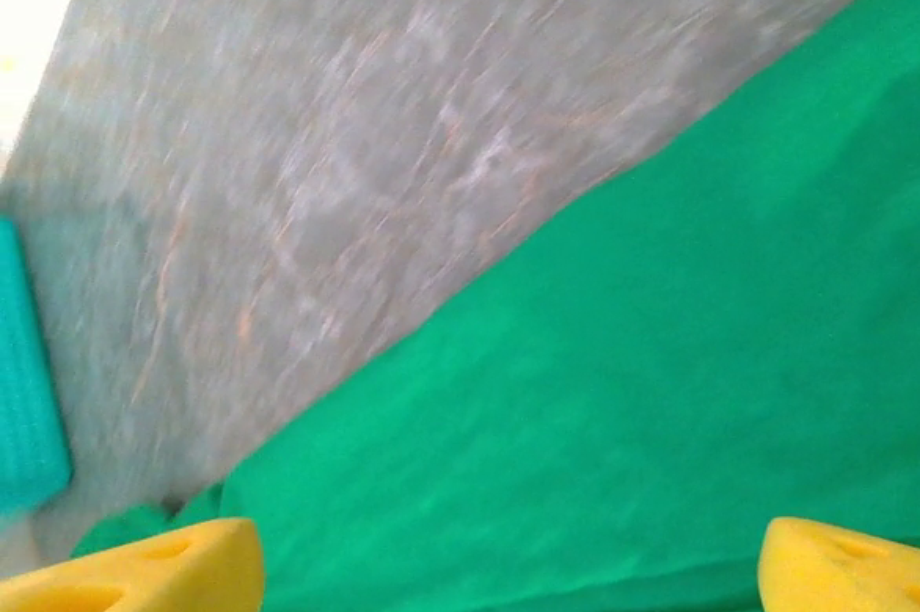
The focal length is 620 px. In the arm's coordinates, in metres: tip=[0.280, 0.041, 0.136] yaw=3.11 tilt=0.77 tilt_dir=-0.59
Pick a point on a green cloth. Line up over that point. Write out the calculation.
Green cloth: pixel (748, 336)
Going straight down, the gripper lands at: (759, 410)
Offset right in the picture ≈ -0.004 m
Offset up in the picture ≈ 0.022 m
Picture right, in the arm's axes = (cos(yaw), sin(yaw)) = (cos(3.11), sin(3.11)) = (-1.000, 0.032)
Picture up, in the arm's axes = (-sin(yaw), cos(yaw)) = (-0.032, -1.000)
Move = offset right × picture right + offset up × picture up = -0.004 × (-1.000, 0.032) + 0.022 × (-0.032, -1.000) = (0.003, -0.022) m
Goal = tip + move = (0.280, 0.041) + (0.003, -0.022) = (0.283, 0.019) m
Distance to move = √(0.003² + (-0.022)²) = 0.022 m
Lined up before the move (within 0.02 m)? 0.022 ≥ 0.02, so no
